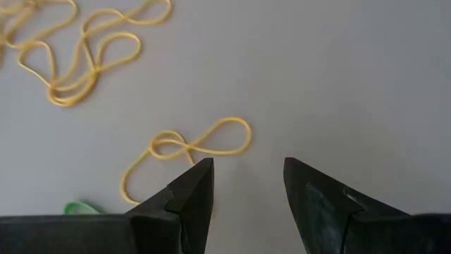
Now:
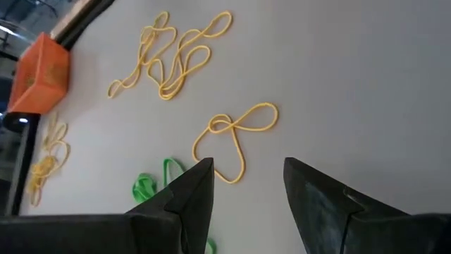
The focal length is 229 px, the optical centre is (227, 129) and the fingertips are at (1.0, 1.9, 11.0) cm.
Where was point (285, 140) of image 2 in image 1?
[264, 167]
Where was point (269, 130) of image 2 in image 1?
[242, 154]
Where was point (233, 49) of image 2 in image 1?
[177, 45]
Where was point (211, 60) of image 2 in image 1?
[142, 54]
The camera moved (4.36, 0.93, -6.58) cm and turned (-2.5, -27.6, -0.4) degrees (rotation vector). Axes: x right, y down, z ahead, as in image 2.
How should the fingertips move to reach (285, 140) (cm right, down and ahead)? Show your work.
Same point in image 1: (264, 167)
Lens distortion: small
Corrected for the turn = (264, 167) rotated by (2.5, 27.6, 0.4) degrees = (397, 165)
Parallax in x = 397 − 285 = 112 px
Pixels from centre = 397 − 227 = 170 px
Depth = (focal length × move right − pixels from centre × move ahead) / parallax = (229 × 4.36 − 170 × (-6.58)) / 112 = (998.44 − (-1118.6)) / 112 = 2117.04 / 112 = 18.9 cm
Right of the camera = (x − centre x) × depth / focal length = (285 − 227) × 18.9 / 229 = 4.8 cm
Down from the camera = (y − centre y) × depth / focal length = (140 − 129) × 18.9 / 229 = 0.9 cm
From the fingertips = (right, down, depth) − fingertips = (4.8, 0.9, 18.9) − (1.0, 1.9, 11.0) = (3.8, -1.0, 7.9) cm
Is that point where the fingertips would close? no
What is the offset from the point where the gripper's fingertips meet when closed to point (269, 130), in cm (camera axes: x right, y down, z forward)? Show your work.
Same point in image 1: (242, 154)
Lens distortion: small
Corrected for the turn = (242, 154) rotated by (2.5, 27.6, 0.4) degrees = (366, 148)
Parallax in x = 366 − 269 = 97 px
Pixels from centre = 366 − 227 = 139 px
Depth = (focal length × move right − pixels from centre × move ahead) / parallax = (229 × 4.36 − 139 × (-6.58)) / 97 = (998.44 − (-914.62)) / 97 = 1913.06 / 97 = 19.7 cm
Right of the camera = (x − centre x) × depth / focal length = (269 − 227) × 19.7 / 229 = 3.6 cm
Down from the camera = (y − centre y) × depth / focal length = (130 − 129) × 19.7 / 229 = 0.1 cm
From the fingertips = (right, down, depth) − fingertips = (3.6, 0.1, 19.7) − (1.0, 1.9, 11.0) = (2.6, -1.8, 8.7) cm
Is that point where the fingertips would close? no
